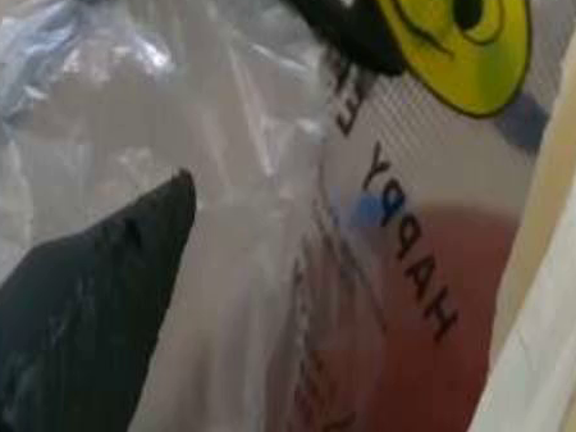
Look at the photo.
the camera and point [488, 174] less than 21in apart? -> yes
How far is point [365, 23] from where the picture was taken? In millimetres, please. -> 225mm
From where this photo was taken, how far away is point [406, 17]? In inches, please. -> 9.2in
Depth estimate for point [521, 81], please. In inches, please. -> 9.4in
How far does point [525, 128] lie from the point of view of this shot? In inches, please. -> 9.7in
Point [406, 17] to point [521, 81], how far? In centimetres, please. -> 5.1cm
